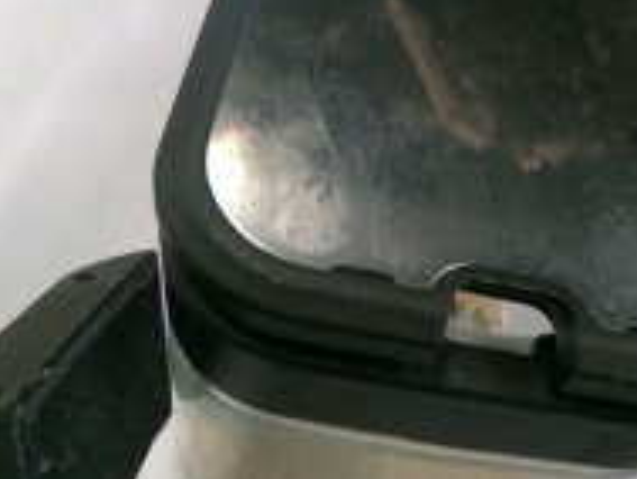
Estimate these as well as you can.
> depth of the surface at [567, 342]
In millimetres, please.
78
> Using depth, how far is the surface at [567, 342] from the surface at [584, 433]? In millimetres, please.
14
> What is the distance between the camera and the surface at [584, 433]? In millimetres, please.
84
